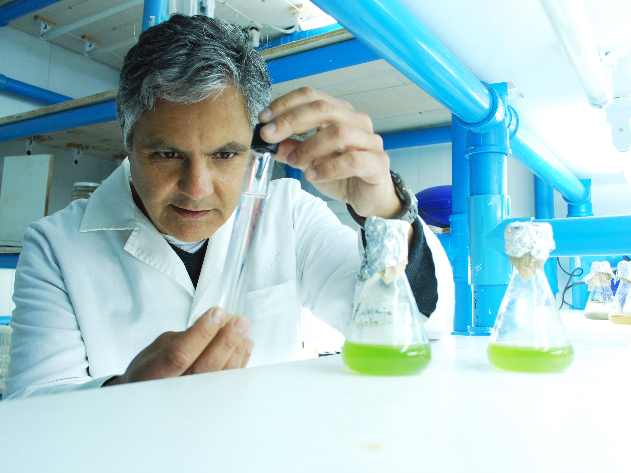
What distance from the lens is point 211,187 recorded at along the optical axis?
83 cm

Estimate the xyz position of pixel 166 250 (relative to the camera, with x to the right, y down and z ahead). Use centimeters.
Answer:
(-30, 3, 94)

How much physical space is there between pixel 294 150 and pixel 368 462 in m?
0.40

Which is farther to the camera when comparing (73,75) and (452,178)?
(73,75)

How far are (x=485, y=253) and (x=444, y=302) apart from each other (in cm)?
24

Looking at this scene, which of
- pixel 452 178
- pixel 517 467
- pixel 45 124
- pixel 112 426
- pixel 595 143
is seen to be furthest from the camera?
pixel 45 124

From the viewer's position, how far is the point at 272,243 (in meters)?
1.09

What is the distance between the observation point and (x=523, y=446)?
0.81 ft

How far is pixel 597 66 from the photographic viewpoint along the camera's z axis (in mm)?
667

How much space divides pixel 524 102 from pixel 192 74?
72cm

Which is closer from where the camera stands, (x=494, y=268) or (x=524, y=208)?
(x=494, y=268)

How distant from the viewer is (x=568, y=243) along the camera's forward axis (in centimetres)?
78

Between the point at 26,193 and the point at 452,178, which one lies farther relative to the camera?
the point at 26,193

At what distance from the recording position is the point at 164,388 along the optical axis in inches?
14.2

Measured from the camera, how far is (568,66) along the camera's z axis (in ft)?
2.74

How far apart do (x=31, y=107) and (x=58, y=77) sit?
10.4 inches

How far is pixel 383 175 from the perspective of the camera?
0.63 metres

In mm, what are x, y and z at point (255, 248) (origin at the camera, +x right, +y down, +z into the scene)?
(-143, 29, 1102)

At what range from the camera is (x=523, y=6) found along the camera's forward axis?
68 cm

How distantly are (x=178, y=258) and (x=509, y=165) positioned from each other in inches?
82.5

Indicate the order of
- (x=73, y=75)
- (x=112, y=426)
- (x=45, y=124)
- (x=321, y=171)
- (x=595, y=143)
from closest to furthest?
(x=112, y=426)
(x=321, y=171)
(x=595, y=143)
(x=45, y=124)
(x=73, y=75)

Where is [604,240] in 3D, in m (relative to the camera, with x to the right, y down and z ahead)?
(0.46, 0.01, 0.74)

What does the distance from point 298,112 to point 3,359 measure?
2807 mm
